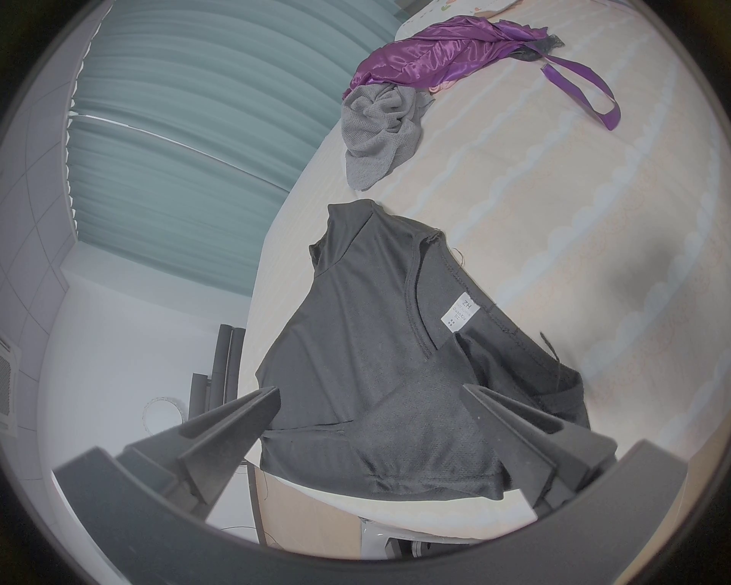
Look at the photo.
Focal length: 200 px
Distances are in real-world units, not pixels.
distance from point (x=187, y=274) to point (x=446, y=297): 293.5 centimeters
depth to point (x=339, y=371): 25.2 centimeters
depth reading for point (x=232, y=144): 109.1 centimeters
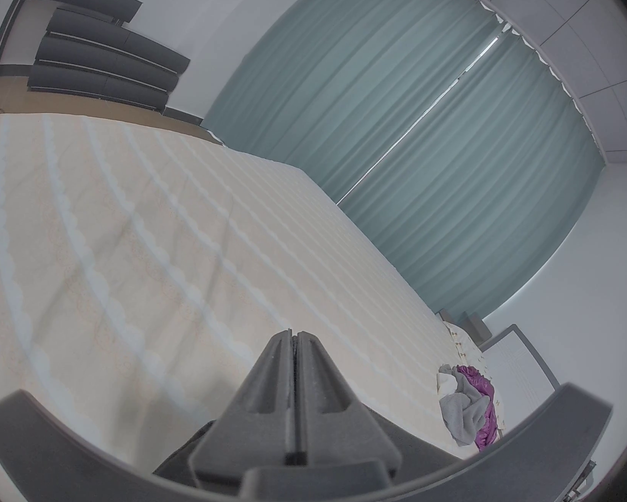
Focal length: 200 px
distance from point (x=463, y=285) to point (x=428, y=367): 138.7 centimeters
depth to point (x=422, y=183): 138.0 centimeters
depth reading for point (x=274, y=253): 36.0 centimeters
